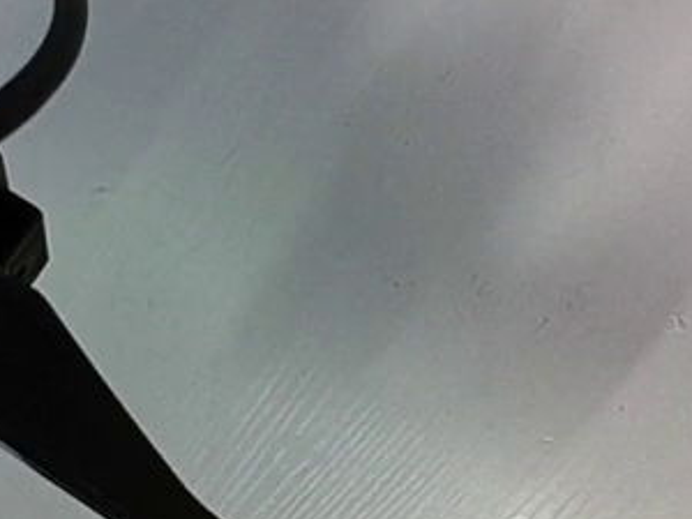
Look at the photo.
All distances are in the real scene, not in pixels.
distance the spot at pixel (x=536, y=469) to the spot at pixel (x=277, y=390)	98 mm.
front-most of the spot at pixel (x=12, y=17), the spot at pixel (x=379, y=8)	The spot at pixel (x=379, y=8).
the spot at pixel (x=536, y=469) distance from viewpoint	251 mm.
